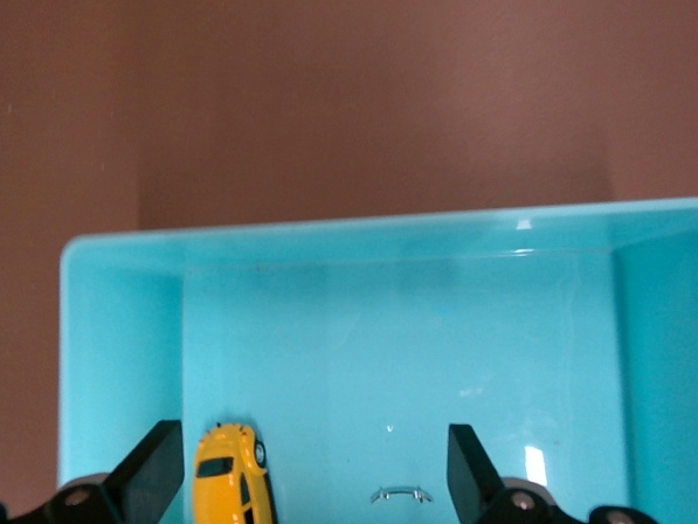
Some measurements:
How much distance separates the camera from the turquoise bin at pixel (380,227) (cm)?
23.3 cm
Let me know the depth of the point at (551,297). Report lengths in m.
0.278 m
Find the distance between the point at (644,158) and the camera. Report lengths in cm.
27.0 cm
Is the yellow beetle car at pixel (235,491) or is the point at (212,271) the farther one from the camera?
the point at (212,271)
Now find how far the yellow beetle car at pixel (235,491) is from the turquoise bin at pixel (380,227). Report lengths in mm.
189 mm
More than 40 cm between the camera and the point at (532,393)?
no
